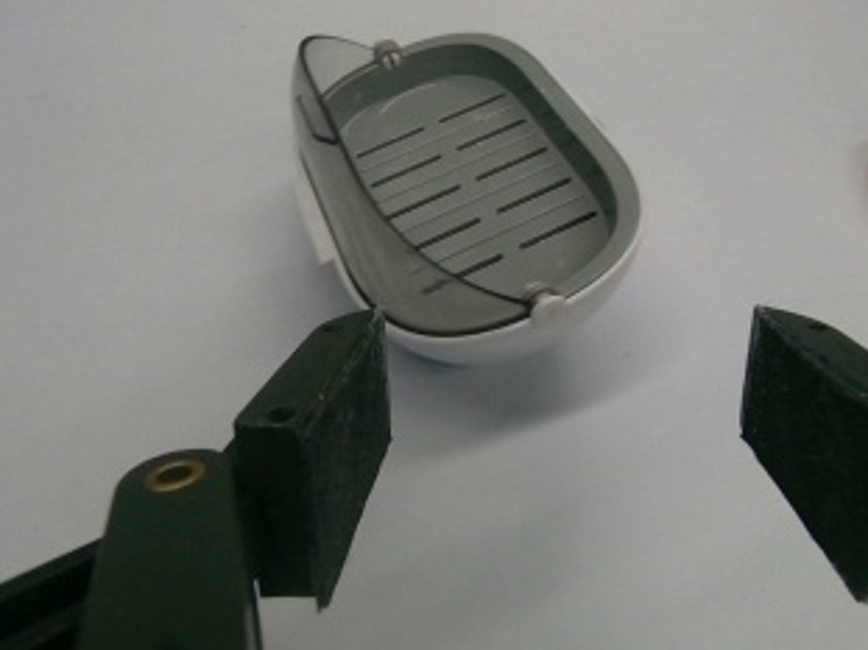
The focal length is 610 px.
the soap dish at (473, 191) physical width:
10.4 centimeters
